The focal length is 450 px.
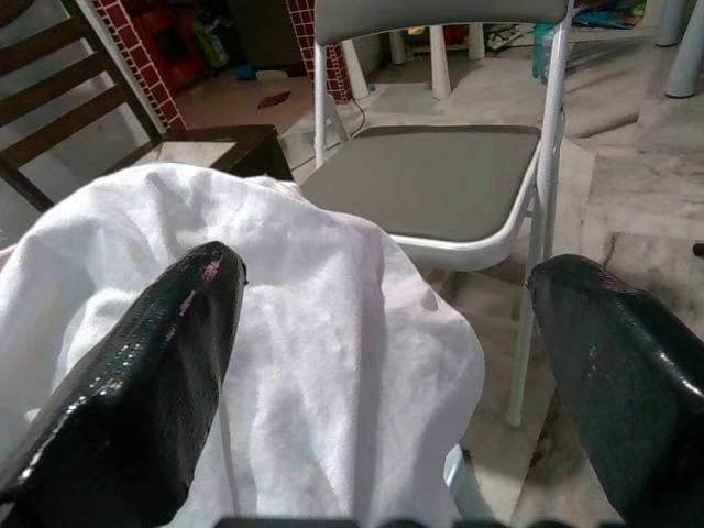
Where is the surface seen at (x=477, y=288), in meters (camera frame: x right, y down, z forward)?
(0.296, 0.068, 1.033)

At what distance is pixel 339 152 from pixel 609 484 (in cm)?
85.7

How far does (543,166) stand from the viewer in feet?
2.213

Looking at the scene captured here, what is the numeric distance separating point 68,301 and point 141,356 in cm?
15.5

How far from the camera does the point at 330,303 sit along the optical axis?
0.743 feet

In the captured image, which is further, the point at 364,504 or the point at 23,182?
the point at 23,182

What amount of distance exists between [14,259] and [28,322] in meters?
0.028

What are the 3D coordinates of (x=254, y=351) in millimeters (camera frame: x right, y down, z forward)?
(-44, 42, 201)

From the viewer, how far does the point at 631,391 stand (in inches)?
2.65

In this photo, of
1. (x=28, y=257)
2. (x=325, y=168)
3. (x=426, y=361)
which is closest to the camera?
(x=28, y=257)

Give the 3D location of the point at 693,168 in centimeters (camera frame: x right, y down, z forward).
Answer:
(91.0, -24.2, 116.5)

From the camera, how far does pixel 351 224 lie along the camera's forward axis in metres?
0.244

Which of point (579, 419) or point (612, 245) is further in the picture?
point (612, 245)

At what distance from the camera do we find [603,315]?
0.243 ft

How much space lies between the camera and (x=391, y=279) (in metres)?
0.244

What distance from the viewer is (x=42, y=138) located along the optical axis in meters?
0.981

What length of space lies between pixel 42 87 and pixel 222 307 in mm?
1190

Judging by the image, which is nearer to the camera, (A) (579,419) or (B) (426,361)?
(A) (579,419)

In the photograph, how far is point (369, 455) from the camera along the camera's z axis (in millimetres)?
200

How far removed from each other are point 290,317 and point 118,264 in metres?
0.081

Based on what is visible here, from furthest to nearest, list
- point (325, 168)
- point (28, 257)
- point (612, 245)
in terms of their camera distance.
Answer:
point (612, 245), point (325, 168), point (28, 257)

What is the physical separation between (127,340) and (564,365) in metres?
0.080

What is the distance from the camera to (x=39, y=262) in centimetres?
18.5
